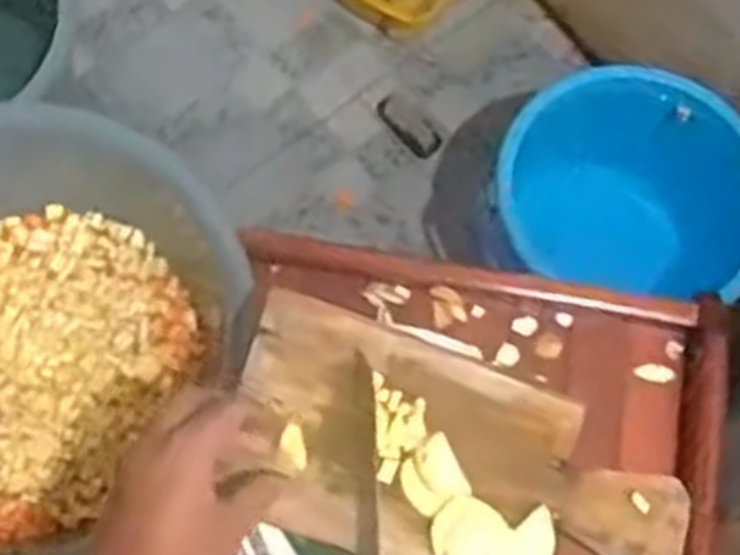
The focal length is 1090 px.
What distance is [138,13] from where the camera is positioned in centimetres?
155.6

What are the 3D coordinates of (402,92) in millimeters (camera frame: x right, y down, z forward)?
(45, -260, 1536)

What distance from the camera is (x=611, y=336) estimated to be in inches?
33.80

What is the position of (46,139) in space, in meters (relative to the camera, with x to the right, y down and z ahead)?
(-0.231, -0.098, 0.765)

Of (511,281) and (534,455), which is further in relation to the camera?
(511,281)

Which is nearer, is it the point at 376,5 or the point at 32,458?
the point at 32,458

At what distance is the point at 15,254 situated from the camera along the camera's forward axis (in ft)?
2.55

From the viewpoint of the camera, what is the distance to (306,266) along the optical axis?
0.83m

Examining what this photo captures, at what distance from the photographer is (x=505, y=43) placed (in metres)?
1.57

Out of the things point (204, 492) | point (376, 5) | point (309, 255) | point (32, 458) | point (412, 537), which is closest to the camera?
point (204, 492)

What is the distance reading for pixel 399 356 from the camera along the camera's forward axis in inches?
24.69

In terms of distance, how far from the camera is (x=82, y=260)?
2.592 feet

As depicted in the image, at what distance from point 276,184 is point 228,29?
0.24 metres

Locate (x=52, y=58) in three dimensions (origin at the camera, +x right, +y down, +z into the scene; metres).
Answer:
(-0.367, -0.253, 1.236)

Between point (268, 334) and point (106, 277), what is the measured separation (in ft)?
0.70

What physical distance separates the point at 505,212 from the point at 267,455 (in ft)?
2.28

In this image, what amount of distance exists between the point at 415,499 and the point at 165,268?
300 mm

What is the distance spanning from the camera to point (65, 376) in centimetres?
74.3

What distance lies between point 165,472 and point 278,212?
100.6 centimetres

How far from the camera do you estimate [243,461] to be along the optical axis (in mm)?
599

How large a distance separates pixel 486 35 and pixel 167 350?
935 millimetres

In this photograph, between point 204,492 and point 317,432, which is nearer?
point 204,492

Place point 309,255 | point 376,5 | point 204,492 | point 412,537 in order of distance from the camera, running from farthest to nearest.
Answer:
point 376,5 > point 309,255 > point 412,537 > point 204,492
